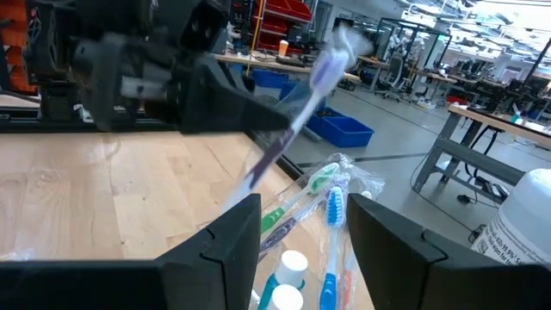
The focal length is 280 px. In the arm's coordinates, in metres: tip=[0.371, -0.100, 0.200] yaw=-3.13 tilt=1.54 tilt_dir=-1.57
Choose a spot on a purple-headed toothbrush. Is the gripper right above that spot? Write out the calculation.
Purple-headed toothbrush: at (314, 82)
Spot straight below the gripper: below the image
Error right in the image ~ 0.008 m
Error up in the image ~ 0.100 m
Image right, in the arm's axes = (cos(yaw), sin(yaw)) = (cos(-3.13), sin(-3.13)) = (-1.000, -0.012)
Image up, in the arm's axes = (-sin(yaw), cos(yaw)) = (0.012, -1.000)
Move = error right * image right + error up * image up = 0.008 * (-1.000, -0.012) + 0.100 * (0.012, -1.000) = (-0.007, -0.100) m
Target = tip + move = (0.371, -0.100) + (-0.007, -0.100) = (0.364, -0.200) m
Length of the move = sqrt((-0.007)**2 + (-0.100)**2) = 0.100 m
Lined up (within 0.02 m)? 0.100 >= 0.02, so no
